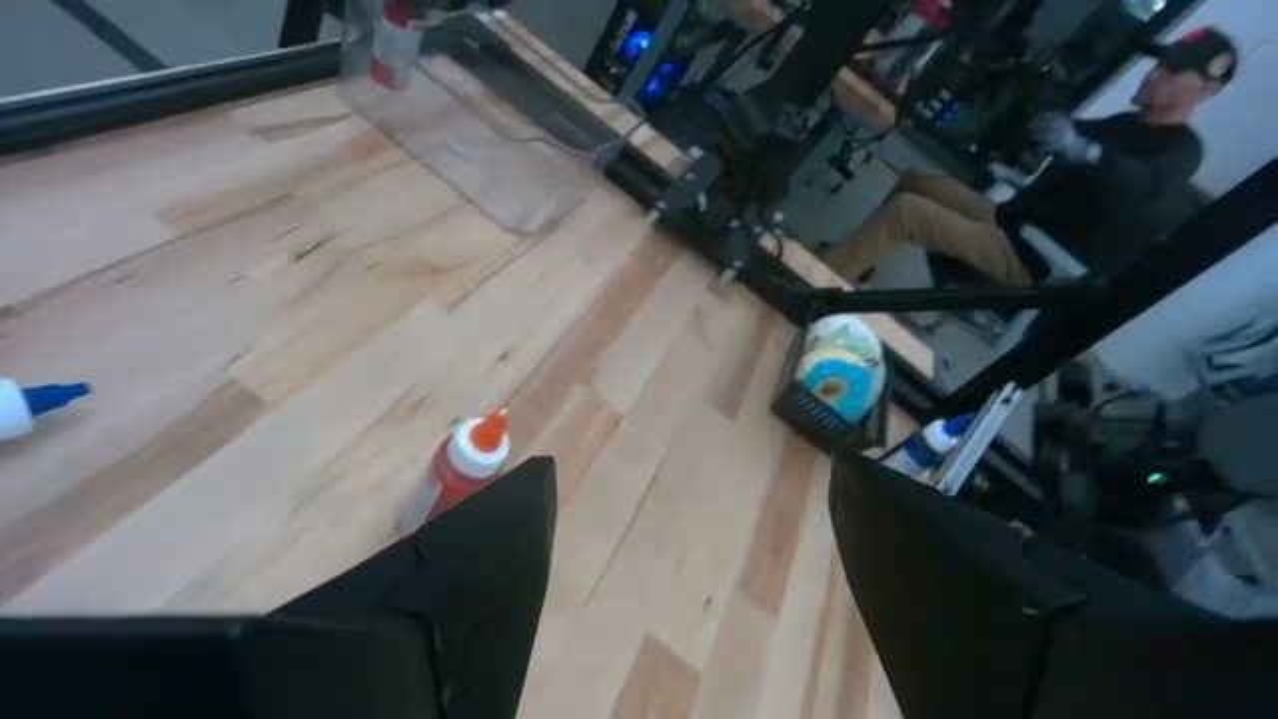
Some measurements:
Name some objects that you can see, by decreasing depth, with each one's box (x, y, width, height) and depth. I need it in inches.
clear plastic bin: [339, 0, 304, 236], 26.1 in
tape roll: [805, 314, 82, 89], 25.9 in
black plastic basket: [771, 326, 122, 127], 24.2 in
tape roll: [797, 348, 84, 73], 24.0 in
white bottle blue cap: [883, 413, 91, 64], 23.2 in
red bottle white cap: [447, 409, 64, 70], 12.6 in
red glue bottle: [399, 409, 112, 126], 12.5 in

